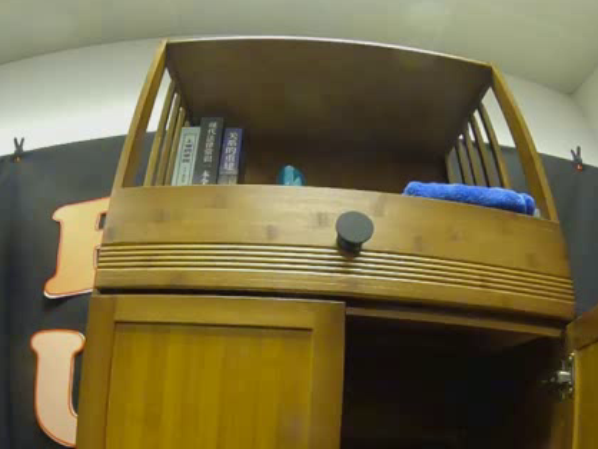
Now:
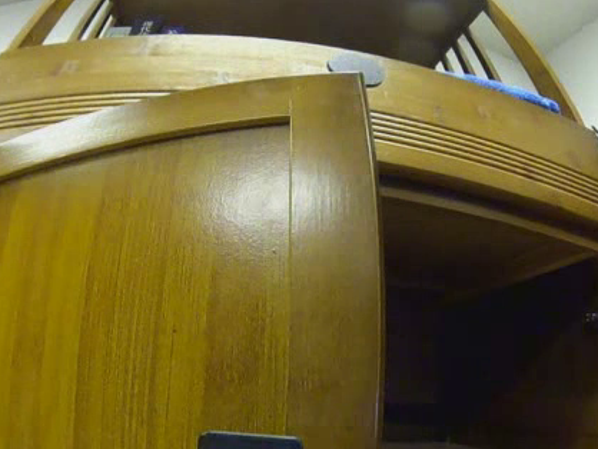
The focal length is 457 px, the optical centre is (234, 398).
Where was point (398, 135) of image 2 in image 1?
[385, 269]
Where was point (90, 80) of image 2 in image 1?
[186, 230]
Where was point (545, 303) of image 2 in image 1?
[521, 366]
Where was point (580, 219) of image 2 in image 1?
[526, 313]
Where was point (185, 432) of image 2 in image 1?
out of view
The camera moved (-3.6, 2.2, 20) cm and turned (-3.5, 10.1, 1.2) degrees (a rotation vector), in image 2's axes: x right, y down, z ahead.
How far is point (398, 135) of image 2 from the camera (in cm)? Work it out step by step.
Same point in image 1: (385, 269)
Lens distortion: too large to triangulate
Estimated depth: about 24.9 cm
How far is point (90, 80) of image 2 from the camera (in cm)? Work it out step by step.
Same point in image 1: (186, 230)
Lens distortion: too large to triangulate
Estimated depth: about 23.3 cm
